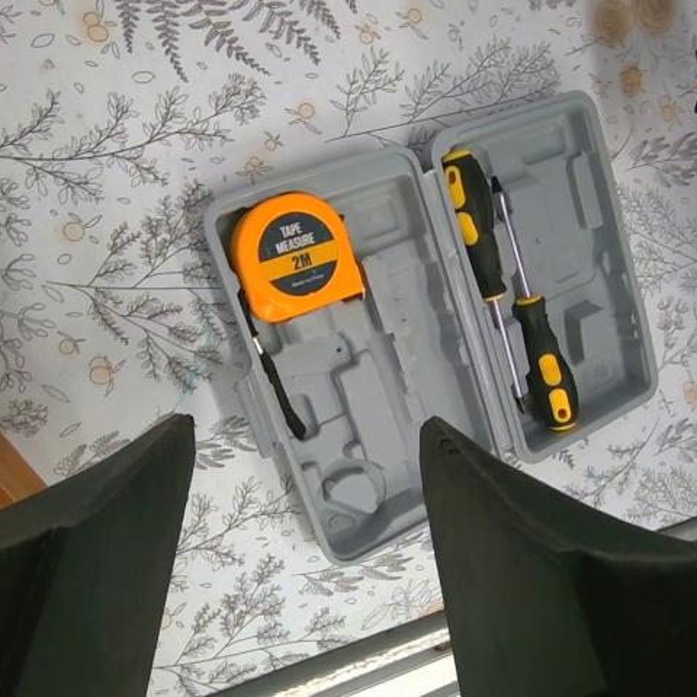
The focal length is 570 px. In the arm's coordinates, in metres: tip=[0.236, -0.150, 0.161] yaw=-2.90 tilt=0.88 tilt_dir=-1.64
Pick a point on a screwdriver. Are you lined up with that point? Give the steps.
Screwdriver: at (552, 388)
Going straight down, the gripper lands at: (206, 377)
Gap right in the picture ≈ 0.199 m
Gap up in the picture ≈ -0.009 m
Picture right, in the arm's axes = (cos(yaw), sin(yaw)) = (cos(-2.90), sin(-2.90)) = (-0.971, -0.239)
Picture up, in the arm's axes = (-sin(yaw), cos(yaw)) = (0.239, -0.971)
Move = gap right × picture right + gap up × picture up = 0.199 × (-0.971, -0.239) + (-0.009) × (0.239, -0.971) = (-0.195, -0.039) m
Target = tip + move = (0.236, -0.150) + (-0.195, -0.039) = (0.041, -0.189) m
Length of the move = √((-0.195)² + (-0.039)²) = 0.199 m
Lined up (within 0.02 m)? 0.199 ≥ 0.02, so no
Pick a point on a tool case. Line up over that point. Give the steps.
Tool case: at (381, 362)
Going straight down, the gripper lands at: (206, 377)
Gap right in the picture ≈ 0.092 m
Gap up in the picture ≈ 0.007 m
Picture right, in the arm's axes = (cos(yaw), sin(yaw)) = (cos(-2.90), sin(-2.90)) = (-0.971, -0.239)
Picture up, in the arm's axes = (-sin(yaw), cos(yaw)) = (0.239, -0.971)
Move = gap right × picture right + gap up × picture up = 0.092 × (-0.971, -0.239) + 0.007 × (0.239, -0.971) = (-0.088, -0.029) m
Target = tip + move = (0.236, -0.150) + (-0.088, -0.029) = (0.148, -0.179) m
Length of the move = √((-0.088)² + (-0.029)²) = 0.093 m
Lined up before the move (within 0.02 m)? 0.093 ≥ 0.02, so no
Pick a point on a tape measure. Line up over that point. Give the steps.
Tape measure: at (294, 262)
Going straight down, the gripper lands at: (206, 377)
Gap right in the picture ≈ 0.038 m
Gap up in the picture ≈ 0.058 m
Picture right, in the arm's axes = (cos(yaw), sin(yaw)) = (cos(-2.90), sin(-2.90)) = (-0.971, -0.239)
Picture up, in the arm's axes = (-sin(yaw), cos(yaw)) = (0.239, -0.971)
Move = gap right × picture right + gap up × picture up = 0.038 × (-0.971, -0.239) + 0.058 × (0.239, -0.971) = (-0.023, -0.065) m
Target = tip + move = (0.236, -0.150) + (-0.023, -0.065) = (0.213, -0.215) m
Length of the move = √((-0.023)² + (-0.065)²) = 0.069 m
Lined up before the move (within 0.02 m)? 0.069 ≥ 0.02, so no
